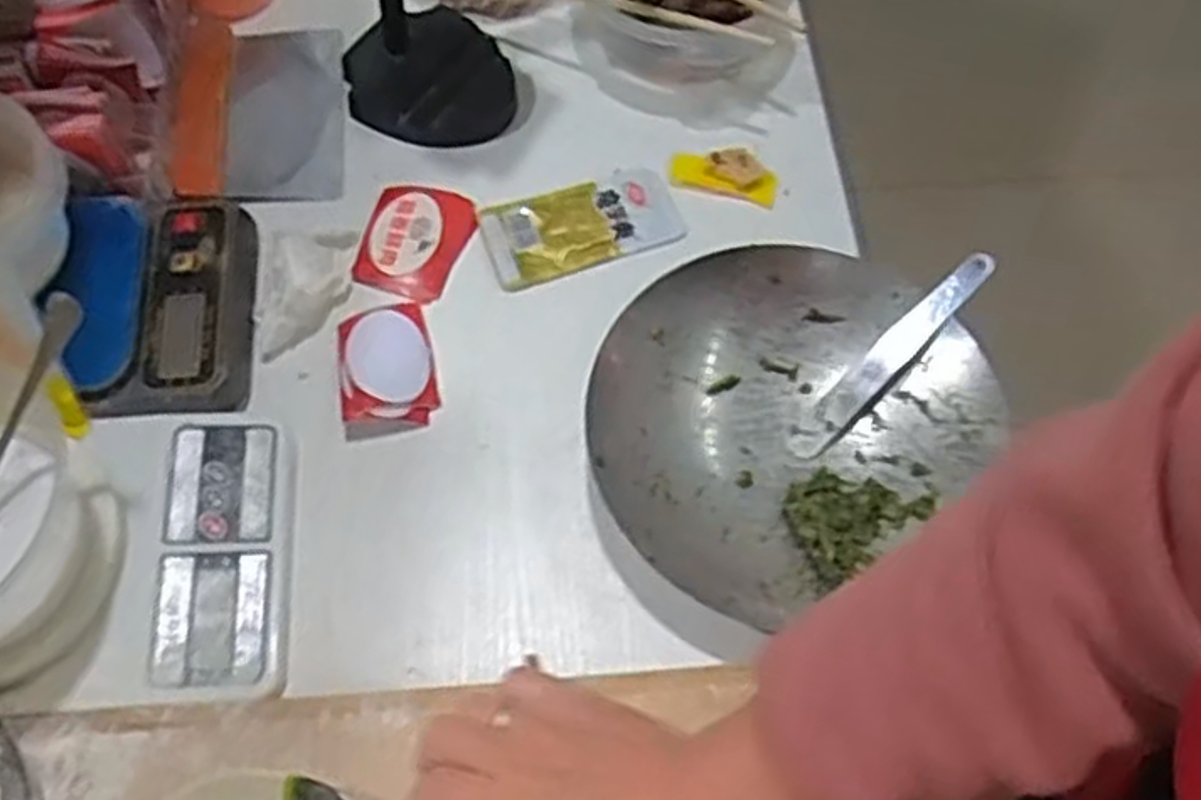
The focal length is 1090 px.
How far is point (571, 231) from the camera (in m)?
0.693
